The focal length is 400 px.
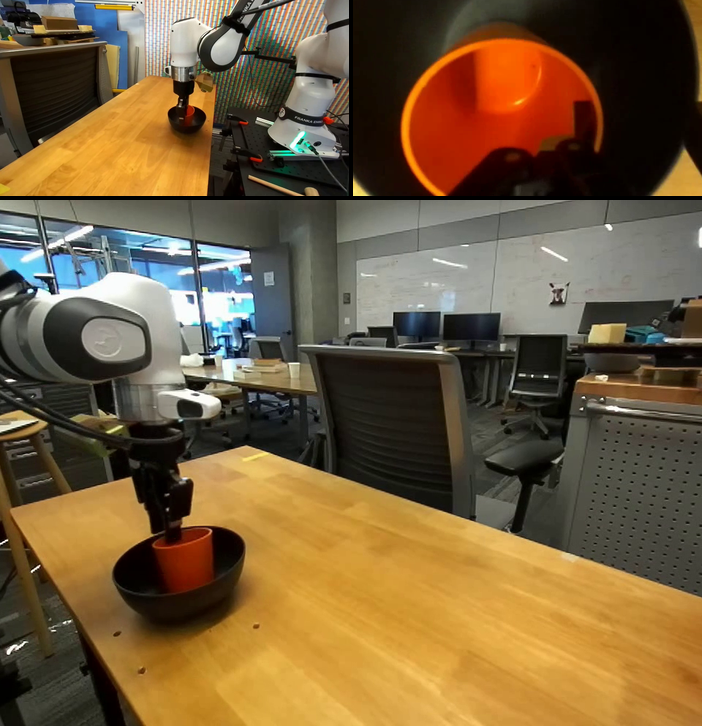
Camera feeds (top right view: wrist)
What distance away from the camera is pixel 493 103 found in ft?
0.796

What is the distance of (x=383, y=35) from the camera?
20.4cm

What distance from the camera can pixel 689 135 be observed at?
0.545 feet

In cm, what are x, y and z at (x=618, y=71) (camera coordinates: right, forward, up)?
(5.0, 21.5, 1.5)

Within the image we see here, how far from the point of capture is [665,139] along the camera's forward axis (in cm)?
18.1

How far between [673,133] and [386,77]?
0.476ft

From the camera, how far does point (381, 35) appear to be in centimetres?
20.4

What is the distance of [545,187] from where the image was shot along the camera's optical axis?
0.117 m

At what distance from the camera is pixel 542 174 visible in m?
0.121

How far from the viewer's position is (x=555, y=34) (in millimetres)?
231

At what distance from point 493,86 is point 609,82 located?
2.70 inches

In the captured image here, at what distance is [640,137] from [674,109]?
23mm

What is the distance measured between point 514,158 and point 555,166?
0.012 metres

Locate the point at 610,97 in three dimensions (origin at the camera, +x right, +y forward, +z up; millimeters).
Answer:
(46, 218, 1)

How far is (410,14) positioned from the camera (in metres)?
0.212

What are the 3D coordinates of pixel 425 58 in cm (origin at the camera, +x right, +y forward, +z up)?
(-5.6, 23.1, 2.2)

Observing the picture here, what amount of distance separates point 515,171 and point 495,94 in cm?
13.0
